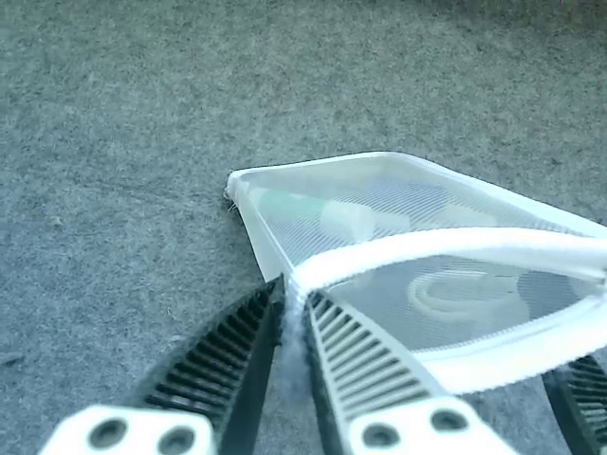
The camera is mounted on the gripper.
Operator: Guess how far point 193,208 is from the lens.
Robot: 306 millimeters
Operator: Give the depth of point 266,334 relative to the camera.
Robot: 114 millimeters
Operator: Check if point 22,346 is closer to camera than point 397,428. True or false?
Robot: False
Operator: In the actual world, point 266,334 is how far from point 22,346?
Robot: 252 millimeters
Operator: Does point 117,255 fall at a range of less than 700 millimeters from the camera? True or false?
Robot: True
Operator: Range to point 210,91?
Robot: 325 millimeters
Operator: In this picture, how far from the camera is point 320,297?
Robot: 122 millimeters
